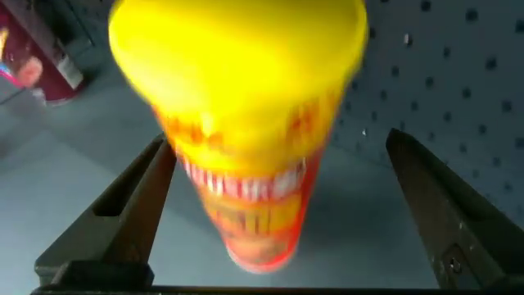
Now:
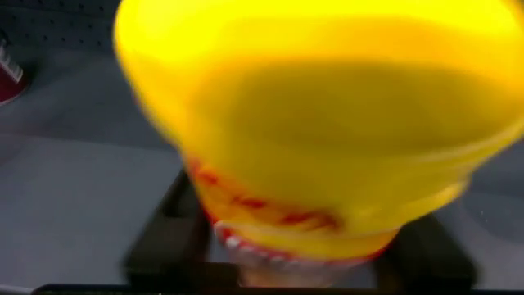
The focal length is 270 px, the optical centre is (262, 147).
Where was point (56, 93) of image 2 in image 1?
[94, 104]
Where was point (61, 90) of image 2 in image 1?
[99, 103]
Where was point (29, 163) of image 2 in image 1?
[38, 172]
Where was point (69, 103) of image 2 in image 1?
[97, 119]
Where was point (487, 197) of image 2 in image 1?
out of view
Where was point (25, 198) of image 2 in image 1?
[17, 207]
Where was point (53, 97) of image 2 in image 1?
[90, 109]
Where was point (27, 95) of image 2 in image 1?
[74, 101]
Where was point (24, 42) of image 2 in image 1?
[98, 48]
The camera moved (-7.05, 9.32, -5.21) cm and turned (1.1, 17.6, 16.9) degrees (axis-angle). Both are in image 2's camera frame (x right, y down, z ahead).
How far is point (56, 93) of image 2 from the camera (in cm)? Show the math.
Match in image 1: (94, 104)
Lens distortion: small
Without the rotation = (94, 104) rotated by (-1.1, -17.6, -16.9) degrees = (-60, 178)
Parallax in x = -60 - 56 = -116 px
Pixels from centre = -60 - 262 = -322 px
Depth = (focal length · move right - pixels from centre · move ahead) / parallax = (270 · (-7.05) - (-322) · (-5.21)) / (-116) = (-1903.5 - 1677.62) / (-116) = -3581.12 / (-116) = 30.9 cm
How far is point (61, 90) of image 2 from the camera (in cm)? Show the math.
Match in image 1: (99, 103)
Lens distortion: small
Without the rotation = (99, 103) rotated by (-1.1, -17.6, -16.9) degrees = (-52, 175)
Parallax in x = -52 - 61 = -113 px
Pixels from centre = -52 - 262 = -314 px
Depth = (focal length · move right - pixels from centre · move ahead) / parallax = (270 · (-7.05) - (-314) · (-5.21)) / (-113) = (-1903.5 - 1635.94) / (-113) = -3539.44 / (-113) = 31.3 cm
